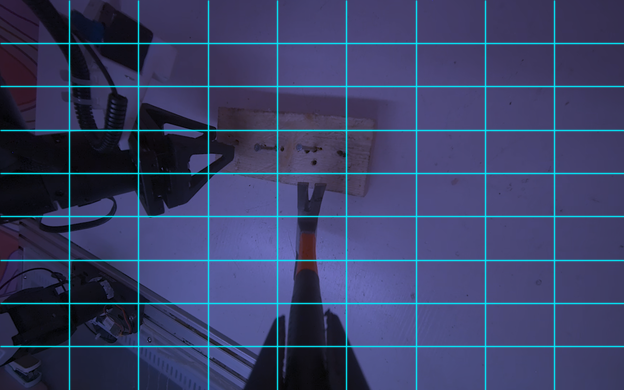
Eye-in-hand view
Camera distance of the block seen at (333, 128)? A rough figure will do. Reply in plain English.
About 27 cm.
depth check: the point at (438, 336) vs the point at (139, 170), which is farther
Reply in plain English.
The point at (438, 336) sits farther back.
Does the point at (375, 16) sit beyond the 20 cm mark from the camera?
Yes
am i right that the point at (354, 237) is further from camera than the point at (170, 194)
Yes
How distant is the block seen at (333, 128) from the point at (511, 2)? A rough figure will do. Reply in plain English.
Looks like 21 cm.
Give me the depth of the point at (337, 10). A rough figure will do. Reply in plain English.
Its depth is about 29 cm.
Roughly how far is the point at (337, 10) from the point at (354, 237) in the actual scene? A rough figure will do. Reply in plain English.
My estimate is 26 cm.
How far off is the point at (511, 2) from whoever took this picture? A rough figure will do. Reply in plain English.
24 cm, roughly.
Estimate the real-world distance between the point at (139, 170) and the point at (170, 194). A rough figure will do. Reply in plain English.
Roughly 4 cm in a straight line.
